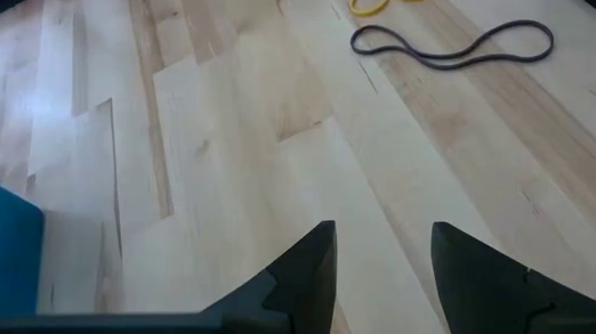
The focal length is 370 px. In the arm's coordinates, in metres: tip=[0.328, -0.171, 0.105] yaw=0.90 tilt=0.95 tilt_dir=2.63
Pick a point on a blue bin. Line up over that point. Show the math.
Blue bin: at (11, 216)
Spot straight below the gripper: (414, 311)
Gap right in the image ≈ -0.280 m
Gap up in the image ≈ 0.076 m
Image right, in the arm's axes = (cos(yaw), sin(yaw)) = (cos(0.90), sin(0.90)) = (0.622, 0.783)
Image up, in the arm's axes = (-sin(yaw), cos(yaw)) = (-0.783, 0.622)
Move = gap right × image right + gap up × image up = -0.280 × (0.622, 0.783) + 0.076 × (-0.783, 0.622) = (-0.234, -0.172) m
Target = tip + move = (0.328, -0.171) + (-0.234, -0.172) = (0.094, -0.343) m
Distance to move = √((-0.234)² + (-0.172)²) = 0.290 m
Lined up already (within 0.02 m)? 0.290 ≥ 0.02, so no
